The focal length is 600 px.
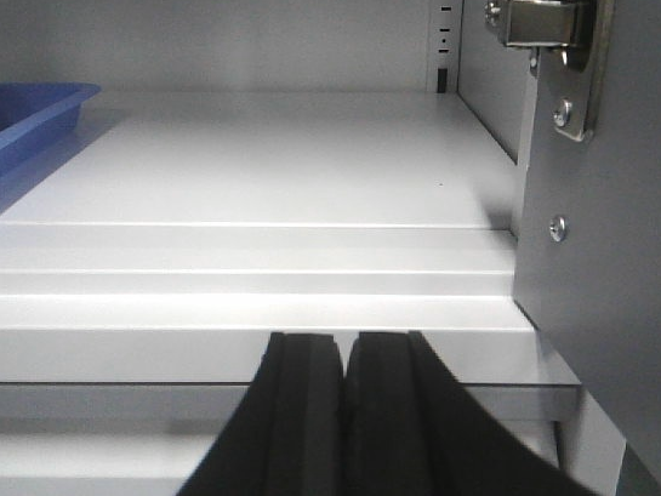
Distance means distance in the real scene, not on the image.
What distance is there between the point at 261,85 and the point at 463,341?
0.442 meters

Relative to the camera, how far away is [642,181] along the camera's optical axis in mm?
161

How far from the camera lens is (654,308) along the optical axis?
0.158 metres

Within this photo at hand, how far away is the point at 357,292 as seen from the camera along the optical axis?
0.826 feet

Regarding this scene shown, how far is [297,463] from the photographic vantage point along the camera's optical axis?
76 mm

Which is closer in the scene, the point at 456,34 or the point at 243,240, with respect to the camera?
the point at 243,240

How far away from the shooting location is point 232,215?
1.042 ft

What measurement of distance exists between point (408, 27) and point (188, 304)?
43.2 cm

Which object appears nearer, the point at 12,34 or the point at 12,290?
the point at 12,290

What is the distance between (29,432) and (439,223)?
0.207 m

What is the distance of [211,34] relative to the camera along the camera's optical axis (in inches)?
23.05

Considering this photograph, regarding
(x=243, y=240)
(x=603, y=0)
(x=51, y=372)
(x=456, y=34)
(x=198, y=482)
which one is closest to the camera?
(x=198, y=482)

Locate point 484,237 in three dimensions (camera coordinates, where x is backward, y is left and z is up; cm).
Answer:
(-29.4, -7.6, 0.5)

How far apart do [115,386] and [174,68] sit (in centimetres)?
43.9

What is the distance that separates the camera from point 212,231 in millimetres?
299

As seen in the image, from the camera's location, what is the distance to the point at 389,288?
9.95 inches

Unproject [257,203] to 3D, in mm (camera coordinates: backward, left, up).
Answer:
(-334, 40, 25)

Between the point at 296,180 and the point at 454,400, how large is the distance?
292 millimetres

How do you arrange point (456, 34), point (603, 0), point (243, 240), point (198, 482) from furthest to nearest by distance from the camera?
1. point (456, 34)
2. point (243, 240)
3. point (603, 0)
4. point (198, 482)

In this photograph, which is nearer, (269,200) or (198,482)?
(198,482)

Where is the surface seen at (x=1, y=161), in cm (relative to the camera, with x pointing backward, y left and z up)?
(-35.6, 19.1, 5.1)

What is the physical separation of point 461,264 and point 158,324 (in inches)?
5.07

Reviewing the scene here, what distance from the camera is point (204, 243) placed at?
285 millimetres
